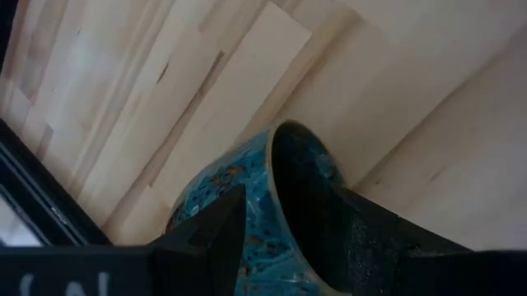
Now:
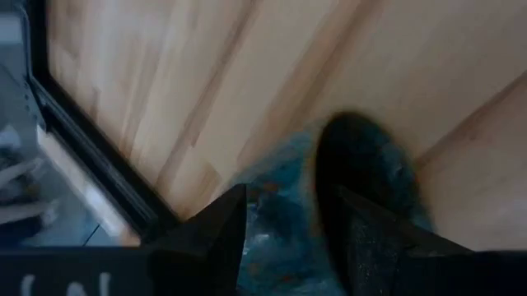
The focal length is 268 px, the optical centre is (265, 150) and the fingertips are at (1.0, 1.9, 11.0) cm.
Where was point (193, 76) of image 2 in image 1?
[158, 121]
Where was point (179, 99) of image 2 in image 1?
[141, 142]
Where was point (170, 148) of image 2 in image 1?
[125, 188]
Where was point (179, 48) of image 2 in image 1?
[149, 90]
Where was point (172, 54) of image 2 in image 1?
[141, 95]
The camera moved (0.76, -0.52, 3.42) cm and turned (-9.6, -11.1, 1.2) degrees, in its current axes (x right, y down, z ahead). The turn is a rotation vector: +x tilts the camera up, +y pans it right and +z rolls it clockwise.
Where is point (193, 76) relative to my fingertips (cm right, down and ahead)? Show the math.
Same point in image 1: (158, 121)
Lens distortion: small
Corrected for the turn = (158, 121) rotated by (9.6, 11.1, -1.2) degrees = (211, 79)
Shift in x = 211 - 193 = 18 px
Pixels from centre = 211 - 265 = -54 px
Depth = (focal length * move right - pixels from centre * move ahead) / shift = (268 * 0.76 - (-54) * 3.42) / 18 = (203.68 - (-184.68)) / 18 = 388.36 / 18 = 21.6 cm
Right of the camera ~ -5.9 cm
Down from the camera ~ -6.1 cm
From the fingertips = (right, down, depth) - fingertips = (-5.9, -6.1, 21.6) - (1.0, 1.9, 11.0) = (-6.9, -8.0, 10.6) cm
Between the fingers? no
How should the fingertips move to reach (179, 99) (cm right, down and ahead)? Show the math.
Same point in image 1: (141, 142)
Lens distortion: small
Corrected for the turn = (141, 142) rotated by (9.6, 11.1, -1.2) degrees = (197, 100)
Shift in x = 197 - 179 = 18 px
Pixels from centre = 197 - 265 = -68 px
Depth = (focal length * move right - pixels from centre * move ahead) / shift = (268 * 0.76 - (-68) * 3.42) / 18 = (203.68 - (-232.56)) / 18 = 436.24 / 18 = 24.2 cm
Right of the camera = (x - centre x) * depth / focal length = (179 - 265) * 24.2 / 268 = -7.8 cm
Down from the camera = (y - centre y) * depth / focal length = (99 - 150) * 24.2 / 268 = -4.6 cm
From the fingertips = (right, down, depth) - fingertips = (-7.8, -4.6, 24.2) - (1.0, 1.9, 11.0) = (-8.8, -6.5, 13.2) cm
Between the fingers? no
